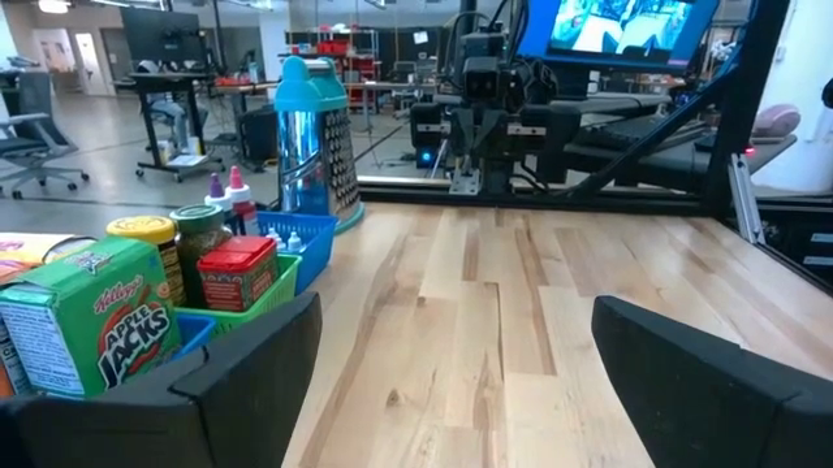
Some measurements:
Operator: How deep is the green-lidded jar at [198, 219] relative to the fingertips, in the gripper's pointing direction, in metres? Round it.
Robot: 0.22 m
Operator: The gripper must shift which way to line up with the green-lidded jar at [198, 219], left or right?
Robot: Left
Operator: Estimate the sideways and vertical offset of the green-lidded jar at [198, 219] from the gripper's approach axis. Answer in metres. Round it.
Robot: 0.18 m to the left, 0.04 m down
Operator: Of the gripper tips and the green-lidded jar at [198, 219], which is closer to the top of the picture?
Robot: The green-lidded jar at [198, 219]
